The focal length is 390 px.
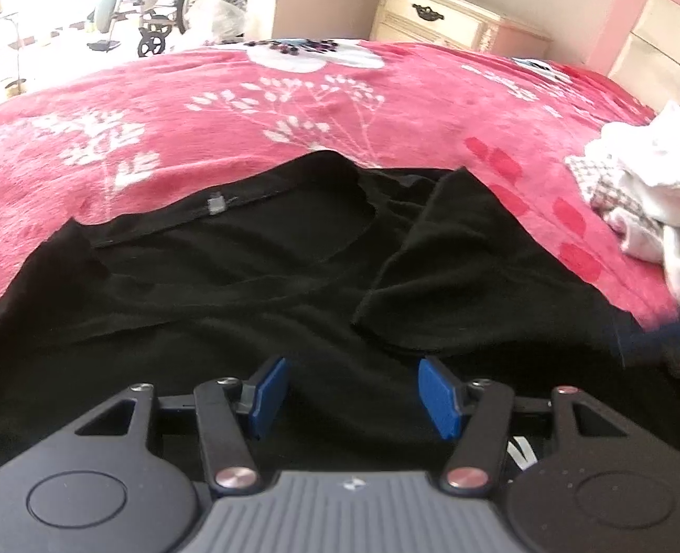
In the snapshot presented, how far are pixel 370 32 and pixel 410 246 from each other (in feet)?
4.839

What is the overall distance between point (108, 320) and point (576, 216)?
0.398 meters

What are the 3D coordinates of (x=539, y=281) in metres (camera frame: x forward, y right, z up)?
(0.239, 0.134, -0.004)

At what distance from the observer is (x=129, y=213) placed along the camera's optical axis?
0.225 m

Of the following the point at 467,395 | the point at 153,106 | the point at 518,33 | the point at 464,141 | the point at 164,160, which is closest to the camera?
the point at 467,395

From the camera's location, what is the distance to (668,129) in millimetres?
309

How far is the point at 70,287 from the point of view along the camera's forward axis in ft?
0.580

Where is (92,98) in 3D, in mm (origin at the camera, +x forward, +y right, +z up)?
(309, -256, 179)

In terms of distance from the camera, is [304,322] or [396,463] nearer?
[396,463]

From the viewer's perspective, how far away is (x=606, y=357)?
0.197 meters

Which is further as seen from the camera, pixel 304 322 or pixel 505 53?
pixel 505 53

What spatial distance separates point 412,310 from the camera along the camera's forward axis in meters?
0.210

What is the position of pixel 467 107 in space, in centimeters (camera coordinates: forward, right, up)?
(44.8, 16.2, 21.6)

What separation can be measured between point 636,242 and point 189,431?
40.9 centimetres

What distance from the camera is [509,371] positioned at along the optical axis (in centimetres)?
19.3

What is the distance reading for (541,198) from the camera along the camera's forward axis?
0.344 metres

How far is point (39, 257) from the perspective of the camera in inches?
6.68

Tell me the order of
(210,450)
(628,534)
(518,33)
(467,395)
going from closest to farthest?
(628,534)
(210,450)
(467,395)
(518,33)

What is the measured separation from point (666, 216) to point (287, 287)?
394mm

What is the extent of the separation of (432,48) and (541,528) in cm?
73.6

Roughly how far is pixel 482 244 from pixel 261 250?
0.144 m

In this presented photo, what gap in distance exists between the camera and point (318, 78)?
0.410m

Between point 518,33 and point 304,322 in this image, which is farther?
point 518,33
